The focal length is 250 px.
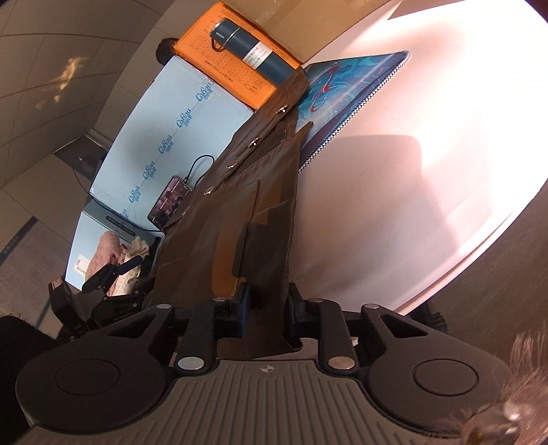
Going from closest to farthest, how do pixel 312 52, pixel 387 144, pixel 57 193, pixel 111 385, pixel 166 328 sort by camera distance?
pixel 111 385 → pixel 166 328 → pixel 387 144 → pixel 312 52 → pixel 57 193

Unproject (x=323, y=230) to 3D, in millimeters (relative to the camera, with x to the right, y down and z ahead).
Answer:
(34, 1, 151)

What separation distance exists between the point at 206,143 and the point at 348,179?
1.902 feet

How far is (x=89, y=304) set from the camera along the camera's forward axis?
0.339 meters

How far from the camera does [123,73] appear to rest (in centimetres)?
326.3

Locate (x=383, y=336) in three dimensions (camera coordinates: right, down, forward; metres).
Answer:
(0.033, 0.031, 0.063)

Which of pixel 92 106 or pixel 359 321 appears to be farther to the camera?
pixel 92 106

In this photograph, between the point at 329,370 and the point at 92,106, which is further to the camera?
the point at 92,106

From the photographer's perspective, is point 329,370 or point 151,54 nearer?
point 329,370

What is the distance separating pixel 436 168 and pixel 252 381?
0.124 meters

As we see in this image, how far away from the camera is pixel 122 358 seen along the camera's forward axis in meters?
0.052

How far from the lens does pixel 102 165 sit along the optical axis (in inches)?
24.35

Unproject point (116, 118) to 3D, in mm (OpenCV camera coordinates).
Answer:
(-2636, -1943, 3665)

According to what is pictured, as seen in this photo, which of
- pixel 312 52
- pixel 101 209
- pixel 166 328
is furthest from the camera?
pixel 101 209

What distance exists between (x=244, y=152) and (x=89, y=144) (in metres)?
4.546

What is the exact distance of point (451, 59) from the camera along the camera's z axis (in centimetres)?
10.9

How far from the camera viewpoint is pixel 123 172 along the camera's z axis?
25.24 inches

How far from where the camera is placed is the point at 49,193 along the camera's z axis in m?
2.356

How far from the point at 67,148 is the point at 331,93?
14.421 feet

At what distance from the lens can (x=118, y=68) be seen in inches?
118.90

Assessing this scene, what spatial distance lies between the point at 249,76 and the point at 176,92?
0.198m

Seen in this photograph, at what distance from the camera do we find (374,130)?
149 mm

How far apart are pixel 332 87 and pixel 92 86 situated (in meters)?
4.035
